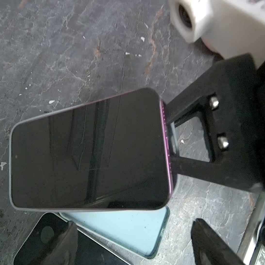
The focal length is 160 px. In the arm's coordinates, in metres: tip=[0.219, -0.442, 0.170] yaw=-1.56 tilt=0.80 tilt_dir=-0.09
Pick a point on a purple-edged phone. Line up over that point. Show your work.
Purple-edged phone: at (89, 151)
Spot straight below the gripper: (123, 212)
Offset right in the picture ≈ -0.032 m
Offset up in the picture ≈ 0.049 m
Picture right, in the arm's axes = (cos(yaw), sin(yaw)) = (cos(-1.56), sin(-1.56)) = (0.011, -1.000)
Picture up, in the arm's axes = (-sin(yaw), cos(yaw)) = (1.000, 0.011)
Move = offset right × picture right + offset up × picture up = -0.032 × (0.011, -1.000) + 0.049 × (1.000, 0.011) = (0.049, 0.033) m
Goal = tip + move = (0.219, -0.442) + (0.049, 0.033) = (0.268, -0.409) m
Distance to move = √(0.049² + 0.033²) = 0.059 m
Lined up already (within 0.02 m)? 0.059 ≥ 0.02, so no
